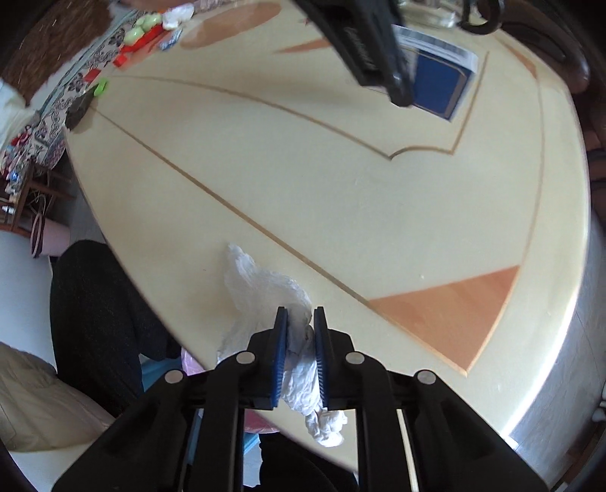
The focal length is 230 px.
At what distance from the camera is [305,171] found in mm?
162

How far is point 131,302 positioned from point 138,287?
0.223 meters

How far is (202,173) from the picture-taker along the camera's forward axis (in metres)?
0.180

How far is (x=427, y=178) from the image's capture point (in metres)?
0.145

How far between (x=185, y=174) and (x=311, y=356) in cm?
18.1

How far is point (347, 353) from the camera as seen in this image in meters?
0.080

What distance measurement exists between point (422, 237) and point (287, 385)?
0.123 m

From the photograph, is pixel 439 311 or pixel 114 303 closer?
pixel 439 311

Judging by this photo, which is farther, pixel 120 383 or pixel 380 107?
pixel 120 383

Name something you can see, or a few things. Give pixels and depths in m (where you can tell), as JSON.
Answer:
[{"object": "table", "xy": [340, 196], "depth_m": 0.155}, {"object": "patterned cloth", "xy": [57, 106]}, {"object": "crumpled tissue", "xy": [265, 291], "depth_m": 0.140}]

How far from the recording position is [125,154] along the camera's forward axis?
0.213 metres

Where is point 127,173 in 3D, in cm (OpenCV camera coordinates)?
(-20.2, -9.6, 20.5)

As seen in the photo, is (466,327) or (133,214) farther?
(133,214)

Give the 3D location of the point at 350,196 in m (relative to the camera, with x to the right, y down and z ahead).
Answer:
(0.034, -0.040, 0.153)

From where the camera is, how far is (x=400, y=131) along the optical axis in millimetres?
154

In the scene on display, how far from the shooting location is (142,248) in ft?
0.595

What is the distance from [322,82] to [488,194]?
0.575 ft

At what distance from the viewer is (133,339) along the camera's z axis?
0.325 metres
